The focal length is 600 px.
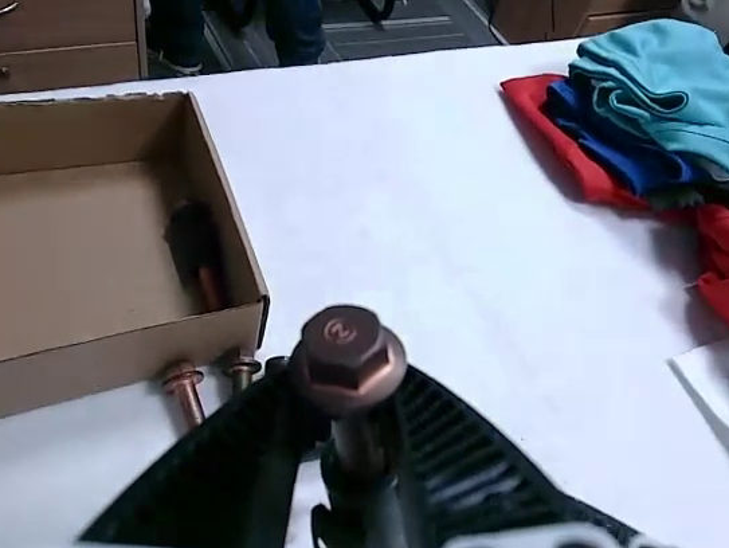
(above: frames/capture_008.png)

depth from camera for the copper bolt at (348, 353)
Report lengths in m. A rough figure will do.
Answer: 0.11
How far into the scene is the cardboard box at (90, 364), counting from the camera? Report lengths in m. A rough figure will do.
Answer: 0.27
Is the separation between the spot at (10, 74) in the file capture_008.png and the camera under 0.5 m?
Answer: No
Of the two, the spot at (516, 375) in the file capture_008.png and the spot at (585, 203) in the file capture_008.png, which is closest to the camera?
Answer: spot at (516, 375) in the file capture_008.png
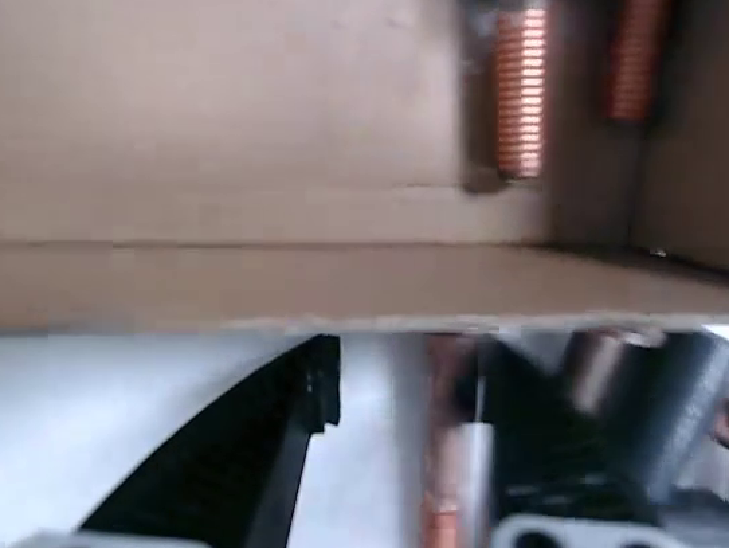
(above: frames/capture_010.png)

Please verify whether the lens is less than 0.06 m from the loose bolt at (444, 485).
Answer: No
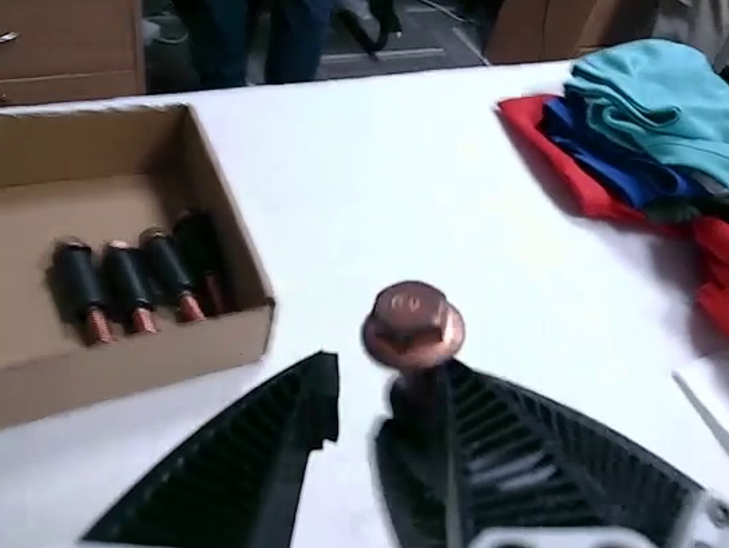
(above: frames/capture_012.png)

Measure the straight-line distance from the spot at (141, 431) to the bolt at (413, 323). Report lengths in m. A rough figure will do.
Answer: 0.20
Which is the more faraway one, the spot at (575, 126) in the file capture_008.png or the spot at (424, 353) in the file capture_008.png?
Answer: spot at (575, 126) in the file capture_008.png
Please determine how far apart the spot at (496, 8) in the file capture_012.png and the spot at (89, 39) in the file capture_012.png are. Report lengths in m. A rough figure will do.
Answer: 1.70
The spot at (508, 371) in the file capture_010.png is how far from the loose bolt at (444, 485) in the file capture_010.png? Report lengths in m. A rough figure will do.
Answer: 0.03
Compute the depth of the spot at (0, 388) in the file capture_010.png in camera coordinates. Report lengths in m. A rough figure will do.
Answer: 0.12
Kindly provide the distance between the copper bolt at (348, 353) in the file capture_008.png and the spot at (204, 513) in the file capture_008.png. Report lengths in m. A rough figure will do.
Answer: 0.04
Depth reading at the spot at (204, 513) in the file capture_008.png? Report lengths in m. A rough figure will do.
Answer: 0.08
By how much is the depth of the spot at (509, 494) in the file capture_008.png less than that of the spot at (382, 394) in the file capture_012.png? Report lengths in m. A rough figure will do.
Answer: 0.24
